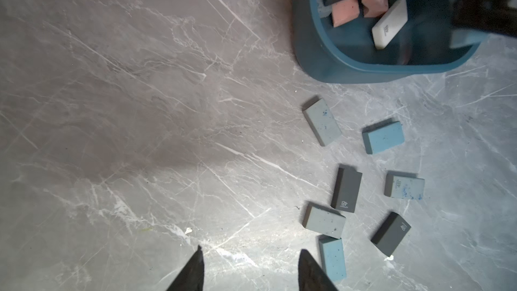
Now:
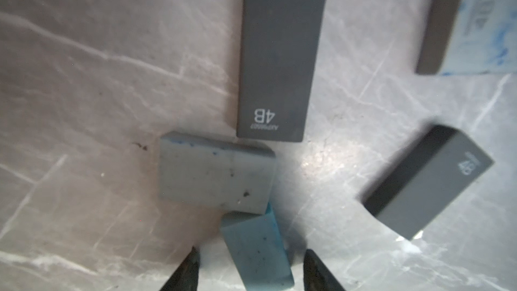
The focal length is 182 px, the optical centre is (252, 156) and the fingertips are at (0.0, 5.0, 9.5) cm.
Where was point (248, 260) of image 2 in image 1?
[331, 260]
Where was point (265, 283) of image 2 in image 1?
[335, 273]
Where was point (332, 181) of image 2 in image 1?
[359, 229]
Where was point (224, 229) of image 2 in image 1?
[324, 244]
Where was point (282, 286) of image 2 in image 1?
[342, 276]
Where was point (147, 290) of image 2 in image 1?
[276, 279]
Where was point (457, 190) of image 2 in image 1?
[401, 237]
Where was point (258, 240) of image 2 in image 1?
[336, 250]
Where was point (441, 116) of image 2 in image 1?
[393, 209]
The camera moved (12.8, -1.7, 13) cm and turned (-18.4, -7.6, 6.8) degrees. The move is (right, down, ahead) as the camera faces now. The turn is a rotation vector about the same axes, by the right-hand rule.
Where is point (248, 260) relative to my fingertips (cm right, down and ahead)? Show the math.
Match in image 1: (331, 260)
Lens distortion: small
With the camera's turn undone = (331, 260) rotated by (18.4, 7.6, -6.8) degrees = (359, 186)
Parallax in x = 359 − 248 = 111 px
Pixels from centre = 359 − 252 = 107 px
Depth = (focal length × move right − pixels from centre × move ahead) / parallax = (182 × 12.8 − 107 × 13) / 111 = (2329.6 − 1391) / 111 = 938.6 / 111 = 8.5 cm
Right of the camera ≈ -0.2 cm
Down from the camera ≈ 4.5 cm
Offset = (right, down, depth) − fingertips = (-0.2, 4.5, 8.5) − (0.0, 5.0, 9.5) = (-0.2, -0.5, -1.0) cm
Would the fingertips close on that exact spot? yes
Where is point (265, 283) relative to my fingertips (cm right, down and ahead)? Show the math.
Match in image 1: (335, 273)
Lens distortion: small
With the camera's turn undone = (335, 273) rotated by (18.4, 7.6, -6.8) degrees = (362, 197)
Parallax in x = 362 − 265 = 97 px
Pixels from centre = 362 − 252 = 110 px
Depth = (focal length × move right − pixels from centre × move ahead) / parallax = (182 × 12.8 − 110 × 13) / 97 = (2329.6 − 1430) / 97 = 899.6 / 97 = 9.3 cm
Right of the camera ≈ 0.6 cm
Down from the camera ≈ 6.1 cm
Offset = (right, down, depth) − fingertips = (0.6, 6.1, 9.3) − (0.0, 5.0, 9.5) = (0.6, 1.1, -0.2) cm
Would the fingertips close on that exact spot? yes
